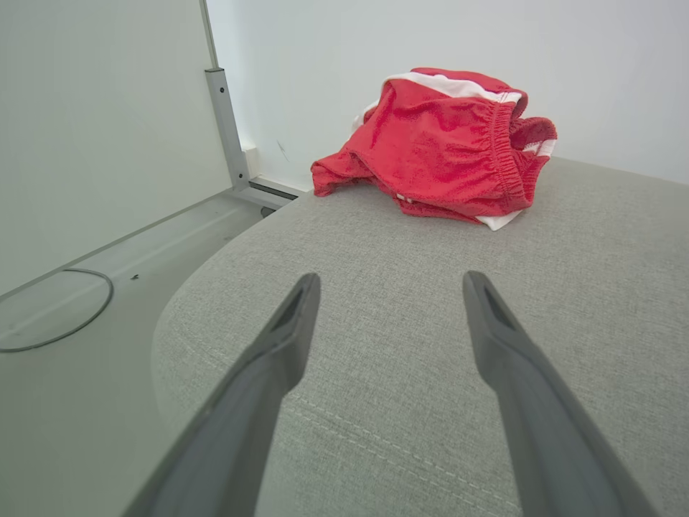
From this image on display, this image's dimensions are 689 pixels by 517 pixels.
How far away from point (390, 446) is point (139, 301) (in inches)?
31.78

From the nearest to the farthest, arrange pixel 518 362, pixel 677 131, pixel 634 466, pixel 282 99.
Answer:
pixel 518 362
pixel 634 466
pixel 677 131
pixel 282 99

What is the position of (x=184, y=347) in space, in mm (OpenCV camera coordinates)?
(-123, 70, 278)

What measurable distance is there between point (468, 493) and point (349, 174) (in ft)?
0.974

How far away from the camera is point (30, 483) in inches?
19.43

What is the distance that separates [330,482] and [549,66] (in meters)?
0.714

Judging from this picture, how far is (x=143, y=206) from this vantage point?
2.840 feet

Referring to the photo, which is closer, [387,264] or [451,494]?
[451,494]

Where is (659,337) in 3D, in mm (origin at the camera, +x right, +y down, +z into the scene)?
(210, 52, 201)

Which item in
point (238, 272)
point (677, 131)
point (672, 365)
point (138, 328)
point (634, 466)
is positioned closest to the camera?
point (634, 466)

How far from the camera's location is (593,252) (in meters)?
0.267

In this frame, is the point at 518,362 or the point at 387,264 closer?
the point at 518,362

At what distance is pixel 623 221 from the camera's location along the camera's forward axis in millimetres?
299

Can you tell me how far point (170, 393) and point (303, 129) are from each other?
805mm

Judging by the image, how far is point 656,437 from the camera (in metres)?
0.161

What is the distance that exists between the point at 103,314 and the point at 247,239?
0.632 meters

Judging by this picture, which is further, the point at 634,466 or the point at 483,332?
the point at 634,466

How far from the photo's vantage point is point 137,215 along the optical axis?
0.861m

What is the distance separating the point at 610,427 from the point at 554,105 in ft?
2.038

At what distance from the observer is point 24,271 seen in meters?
0.700

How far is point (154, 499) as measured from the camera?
0.053 metres

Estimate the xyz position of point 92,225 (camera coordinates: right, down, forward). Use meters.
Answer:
(-0.532, -0.069, 0.784)

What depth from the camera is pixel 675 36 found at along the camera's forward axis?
46.6 centimetres
